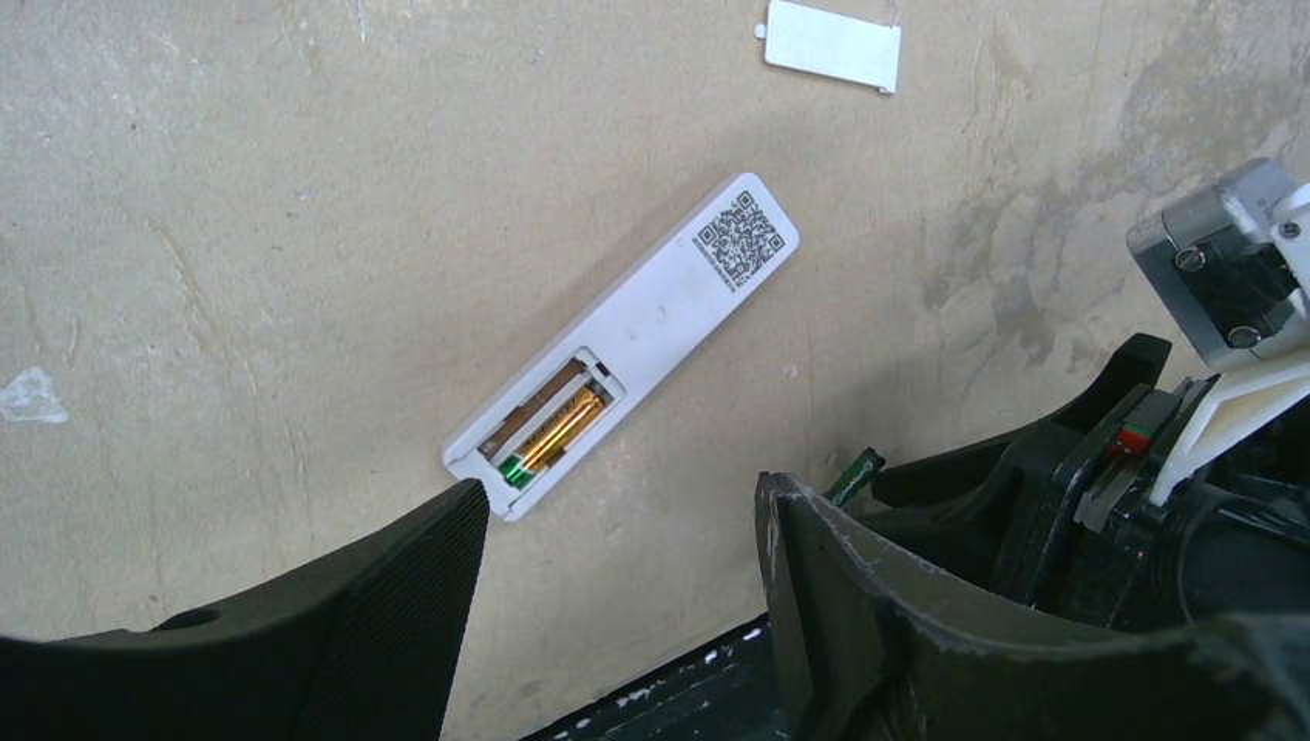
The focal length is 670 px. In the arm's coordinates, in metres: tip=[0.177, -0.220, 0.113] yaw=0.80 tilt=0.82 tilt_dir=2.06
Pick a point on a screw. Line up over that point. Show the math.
Screw: at (1244, 335)
Spot straight below the gripper: (562, 428)
Gap right in the image ≈ 0.128 m
Gap up in the image ≈ 0.034 m
Image right, in the arm's axes = (cos(yaw), sin(yaw)) = (cos(0.80), sin(0.80)) = (0.697, 0.717)
Image up, in the arm's axes = (-sin(yaw), cos(yaw)) = (-0.717, 0.697)
Move = gap right × image right + gap up × image up = 0.128 × (0.697, 0.717) + 0.034 × (-0.717, 0.697) = (0.065, 0.115) m
New position = tip + move = (0.177, -0.220) + (0.065, 0.115) = (0.242, -0.105) m
Distance to move = √(0.065² + 0.115²) = 0.132 m
Lined up before moving (within 0.02 m)? 0.132 ≥ 0.02, so no
